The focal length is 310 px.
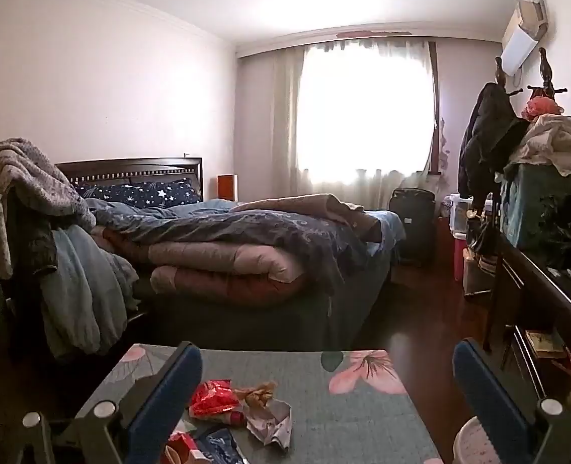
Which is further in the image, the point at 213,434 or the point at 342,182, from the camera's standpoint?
the point at 342,182

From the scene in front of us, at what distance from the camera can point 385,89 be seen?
116.32 inches

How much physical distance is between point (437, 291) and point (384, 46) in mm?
2649

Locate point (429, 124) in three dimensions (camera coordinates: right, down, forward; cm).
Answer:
(144.8, -114.6, 282.5)

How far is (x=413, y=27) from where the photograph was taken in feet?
8.490

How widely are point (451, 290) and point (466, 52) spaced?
253.8 centimetres

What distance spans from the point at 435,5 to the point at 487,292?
8.569 ft

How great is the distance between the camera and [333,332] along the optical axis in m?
1.011

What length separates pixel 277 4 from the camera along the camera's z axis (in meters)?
2.462

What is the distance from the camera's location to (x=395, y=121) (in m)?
2.974

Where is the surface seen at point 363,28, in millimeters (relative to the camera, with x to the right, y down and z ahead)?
(774, -2294, 2832)

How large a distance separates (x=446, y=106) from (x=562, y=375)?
9.597 ft

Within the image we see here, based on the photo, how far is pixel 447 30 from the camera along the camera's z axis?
2.421m

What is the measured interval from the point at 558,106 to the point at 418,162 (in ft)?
7.343

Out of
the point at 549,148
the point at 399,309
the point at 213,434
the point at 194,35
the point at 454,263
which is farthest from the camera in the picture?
the point at 194,35

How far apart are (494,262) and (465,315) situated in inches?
16.67

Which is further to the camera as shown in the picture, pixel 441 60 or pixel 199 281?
pixel 441 60

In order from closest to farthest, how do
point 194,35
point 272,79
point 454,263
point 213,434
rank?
1. point 213,434
2. point 454,263
3. point 194,35
4. point 272,79

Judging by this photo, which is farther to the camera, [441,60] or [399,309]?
[441,60]

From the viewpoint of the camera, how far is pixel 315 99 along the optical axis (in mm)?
3302

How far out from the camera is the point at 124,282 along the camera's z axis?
90.3 centimetres

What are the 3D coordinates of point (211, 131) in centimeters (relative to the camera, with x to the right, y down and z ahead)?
(-88.7, -117.1, 343.1)

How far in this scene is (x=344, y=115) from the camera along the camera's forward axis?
3190mm
